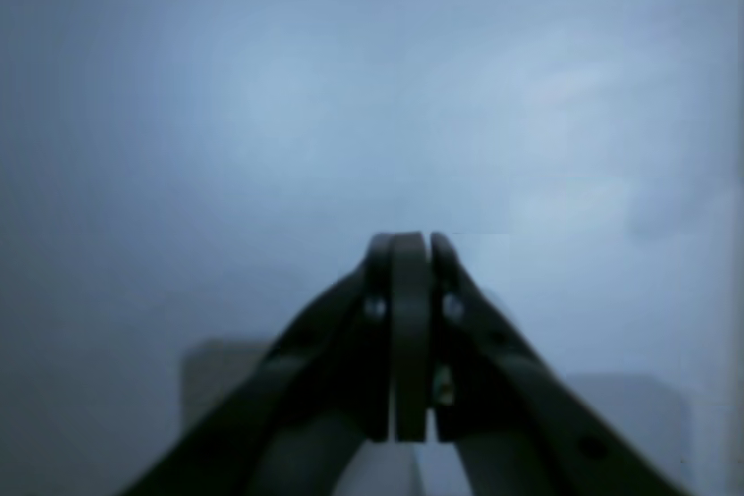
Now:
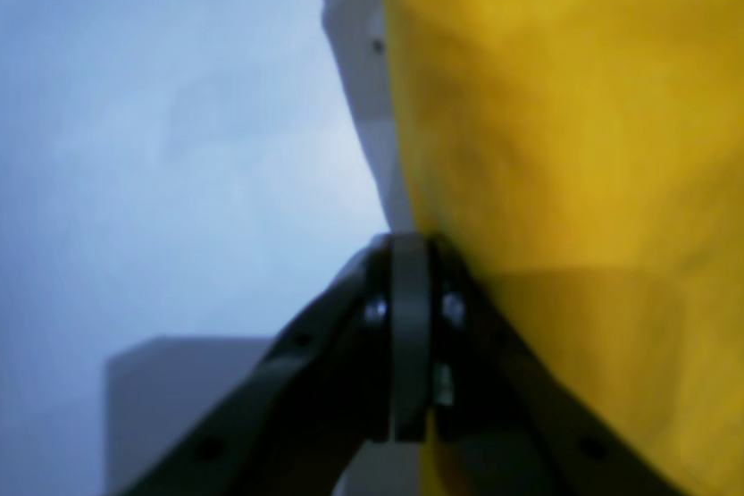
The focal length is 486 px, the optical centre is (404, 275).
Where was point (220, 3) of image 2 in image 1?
out of view
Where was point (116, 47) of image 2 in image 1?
out of view
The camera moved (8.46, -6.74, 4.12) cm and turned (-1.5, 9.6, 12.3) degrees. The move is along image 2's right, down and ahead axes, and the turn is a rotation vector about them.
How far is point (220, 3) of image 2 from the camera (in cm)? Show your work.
In image 1: out of view, so can't triangulate
Depth ≈ 10.7 cm
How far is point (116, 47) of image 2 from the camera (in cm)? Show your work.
In image 1: out of view, so can't triangulate
Depth ≈ 10.6 cm
